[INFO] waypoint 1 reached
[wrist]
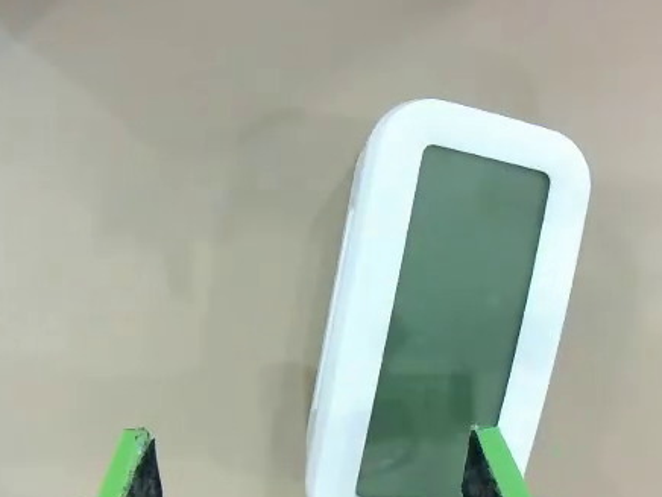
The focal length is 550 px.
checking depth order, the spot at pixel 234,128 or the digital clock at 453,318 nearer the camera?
Going with the digital clock at 453,318.
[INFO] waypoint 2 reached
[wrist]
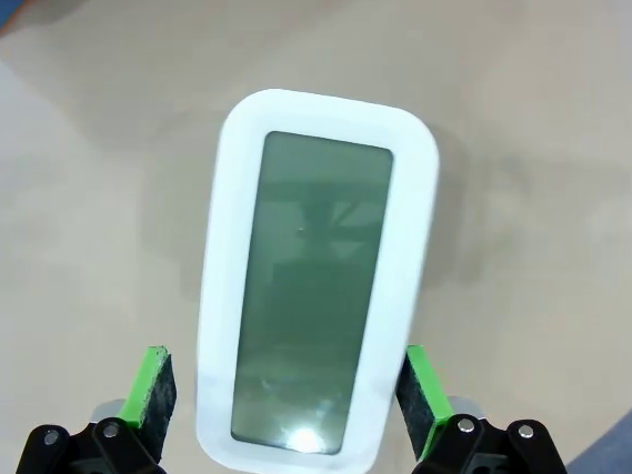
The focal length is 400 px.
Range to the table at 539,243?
Somewhere near 167 millimeters.
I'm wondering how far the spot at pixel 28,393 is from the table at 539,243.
About 293 millimeters.
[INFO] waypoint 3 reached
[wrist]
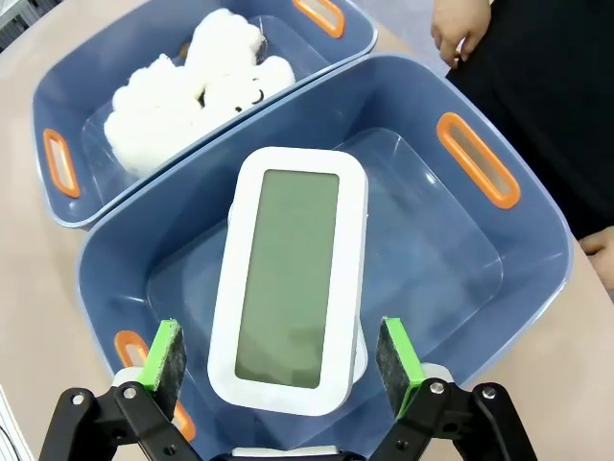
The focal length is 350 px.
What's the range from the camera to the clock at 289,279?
That's 165 millimeters.
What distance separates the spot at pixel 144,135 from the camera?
About 233 millimeters.
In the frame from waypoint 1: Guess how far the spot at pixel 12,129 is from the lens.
That's 192 millimeters.
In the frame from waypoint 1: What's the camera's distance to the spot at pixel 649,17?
I'd say 202 millimeters.
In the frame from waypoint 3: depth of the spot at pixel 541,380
That's 234 millimeters.
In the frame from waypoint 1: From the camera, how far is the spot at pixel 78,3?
The camera is 191 millimeters from the spot at pixel 78,3.
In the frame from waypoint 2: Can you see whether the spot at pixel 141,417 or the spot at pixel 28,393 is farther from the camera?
The spot at pixel 28,393.
